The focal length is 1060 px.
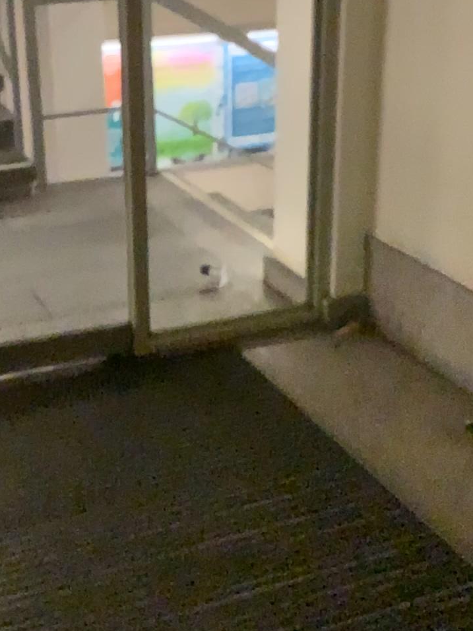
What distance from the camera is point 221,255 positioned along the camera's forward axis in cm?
417

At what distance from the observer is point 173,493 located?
8.69 feet

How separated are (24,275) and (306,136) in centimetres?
127

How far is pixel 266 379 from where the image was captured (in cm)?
321

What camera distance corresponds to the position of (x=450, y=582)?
2.34 m

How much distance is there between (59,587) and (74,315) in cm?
153

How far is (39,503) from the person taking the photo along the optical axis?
259 centimetres

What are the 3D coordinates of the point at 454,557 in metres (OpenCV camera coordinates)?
(0.47, 0.52, 2.42)

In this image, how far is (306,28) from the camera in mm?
3276

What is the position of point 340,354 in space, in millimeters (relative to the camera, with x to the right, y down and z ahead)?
(326, 120, 3383)

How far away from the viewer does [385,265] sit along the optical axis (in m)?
3.45

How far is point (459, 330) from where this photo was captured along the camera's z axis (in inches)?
123

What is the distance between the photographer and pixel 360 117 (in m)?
3.31

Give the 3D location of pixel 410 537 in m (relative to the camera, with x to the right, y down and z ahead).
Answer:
(0.39, 0.50, 2.48)
